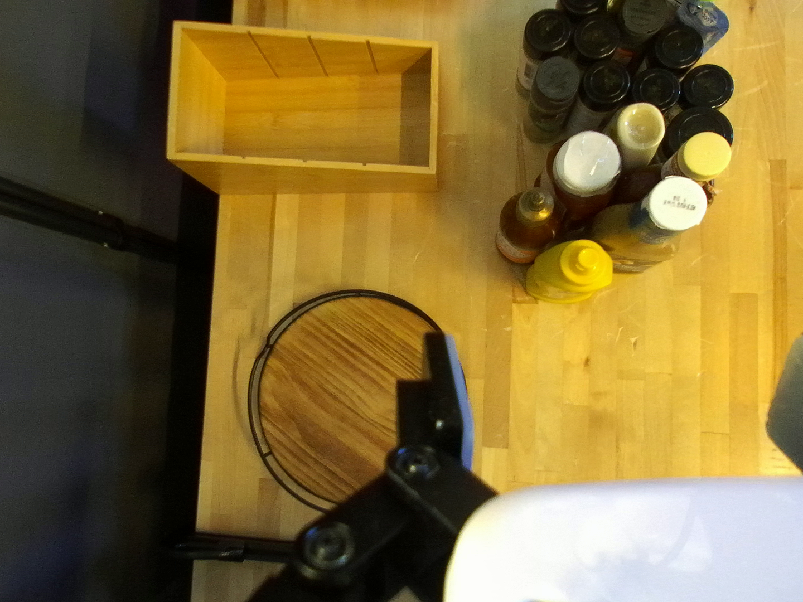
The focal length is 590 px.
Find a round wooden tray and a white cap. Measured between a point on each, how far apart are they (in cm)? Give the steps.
Round wooden tray: at (343, 348), depth ≈ 65.4 cm
White cap: at (589, 158), depth ≈ 51.1 cm
Gap across the image ≈ 28.3 cm
Depth gap = 65.4 − 51.1 = 14.3 cm
Total distance = √(gap across the image² + depth gap²) = √(28.3² + 14.3²) = 31.7 cm
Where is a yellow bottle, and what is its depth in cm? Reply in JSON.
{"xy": [570, 270], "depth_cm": 51.7}
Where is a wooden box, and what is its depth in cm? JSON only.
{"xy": [303, 111], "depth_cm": 70.1}
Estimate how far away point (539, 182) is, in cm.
65.6
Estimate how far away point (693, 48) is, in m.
0.543
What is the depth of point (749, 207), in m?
0.628
